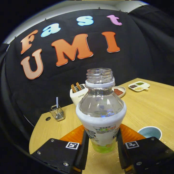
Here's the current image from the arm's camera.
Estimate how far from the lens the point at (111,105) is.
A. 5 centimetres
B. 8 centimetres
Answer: B
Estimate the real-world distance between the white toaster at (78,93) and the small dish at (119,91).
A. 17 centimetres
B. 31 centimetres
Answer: B
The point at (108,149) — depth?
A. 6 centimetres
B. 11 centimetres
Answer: B
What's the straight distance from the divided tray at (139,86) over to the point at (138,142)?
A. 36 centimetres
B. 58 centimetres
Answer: B
